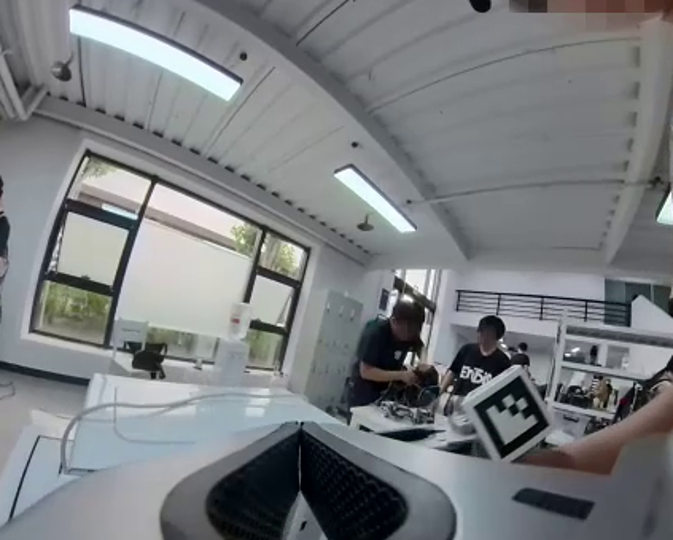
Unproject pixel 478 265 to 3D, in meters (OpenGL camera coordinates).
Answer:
(2.165, 0.116, -3.532)

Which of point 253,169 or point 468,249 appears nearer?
point 253,169

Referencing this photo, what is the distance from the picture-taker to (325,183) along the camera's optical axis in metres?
2.929

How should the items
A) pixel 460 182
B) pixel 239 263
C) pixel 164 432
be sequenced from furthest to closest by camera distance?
pixel 239 263, pixel 460 182, pixel 164 432

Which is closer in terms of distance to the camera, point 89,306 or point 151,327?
point 89,306

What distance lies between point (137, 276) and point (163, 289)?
14.21 inches

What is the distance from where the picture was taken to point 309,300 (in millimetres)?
3799

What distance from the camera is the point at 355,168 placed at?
2007mm

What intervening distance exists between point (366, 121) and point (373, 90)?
24.0 centimetres

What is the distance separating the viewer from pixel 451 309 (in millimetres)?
8437

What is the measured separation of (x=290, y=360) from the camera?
3.725 metres

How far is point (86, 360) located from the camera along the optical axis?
164.2 cm

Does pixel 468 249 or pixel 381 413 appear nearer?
pixel 381 413

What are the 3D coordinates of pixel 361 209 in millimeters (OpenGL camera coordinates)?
(356, 833, -3343)

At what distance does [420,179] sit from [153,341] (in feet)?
11.967

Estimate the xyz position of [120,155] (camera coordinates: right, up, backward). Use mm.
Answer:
(-2470, 1482, -2094)

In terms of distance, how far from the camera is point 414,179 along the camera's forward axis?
2288 millimetres

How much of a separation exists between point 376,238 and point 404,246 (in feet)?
1.716

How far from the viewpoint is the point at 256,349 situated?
11.687ft

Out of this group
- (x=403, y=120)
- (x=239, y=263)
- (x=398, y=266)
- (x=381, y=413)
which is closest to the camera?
(x=381, y=413)

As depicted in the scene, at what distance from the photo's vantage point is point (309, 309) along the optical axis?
373.8 centimetres

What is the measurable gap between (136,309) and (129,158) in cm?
187.4

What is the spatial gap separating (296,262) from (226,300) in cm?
140.2
